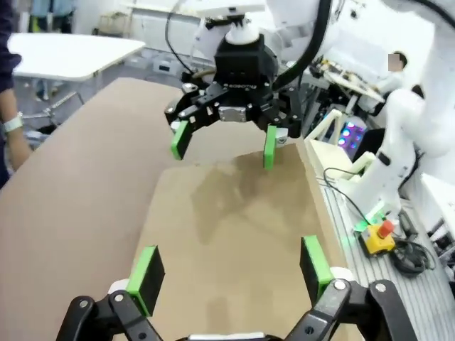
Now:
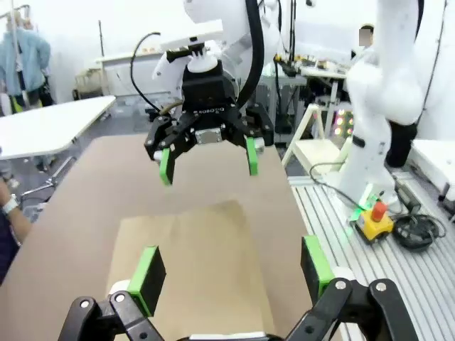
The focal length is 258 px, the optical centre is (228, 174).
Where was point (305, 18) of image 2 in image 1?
[345, 28]
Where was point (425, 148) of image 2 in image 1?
[431, 184]
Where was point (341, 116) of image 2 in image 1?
[349, 128]
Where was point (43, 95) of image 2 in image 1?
[64, 24]
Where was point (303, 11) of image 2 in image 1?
[346, 20]
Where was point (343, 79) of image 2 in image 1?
[361, 95]
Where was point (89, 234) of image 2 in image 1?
[105, 174]
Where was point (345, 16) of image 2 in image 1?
[382, 37]
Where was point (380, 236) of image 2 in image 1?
[380, 252]
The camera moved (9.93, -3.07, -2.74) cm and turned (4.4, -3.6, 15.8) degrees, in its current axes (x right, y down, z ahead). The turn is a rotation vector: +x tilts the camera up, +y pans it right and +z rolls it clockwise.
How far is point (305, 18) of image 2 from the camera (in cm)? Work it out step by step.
In image 1: (345, 28)
Lens distortion: too large to triangulate
Depth ≈ 217.4 cm
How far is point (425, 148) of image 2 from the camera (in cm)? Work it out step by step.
In image 1: (431, 184)
Lens distortion: too large to triangulate
Depth ≈ 81.9 cm
